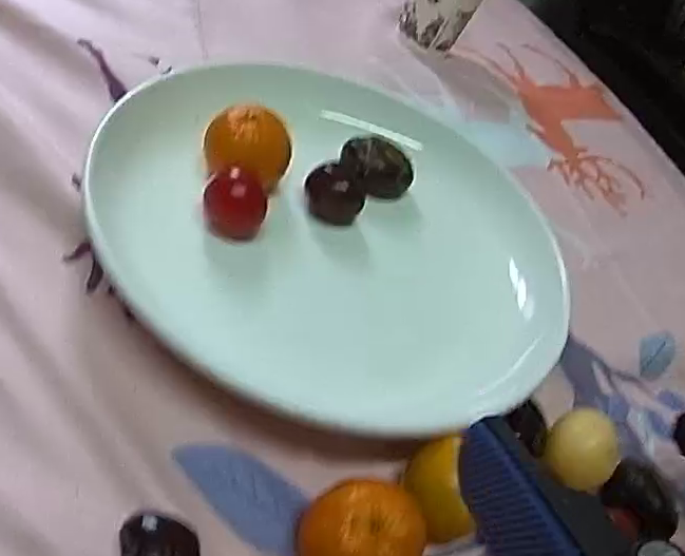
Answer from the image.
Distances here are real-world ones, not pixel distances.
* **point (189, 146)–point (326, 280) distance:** 11 centimetres
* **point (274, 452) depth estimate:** 25 centimetres
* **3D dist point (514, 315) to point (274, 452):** 15 centimetres
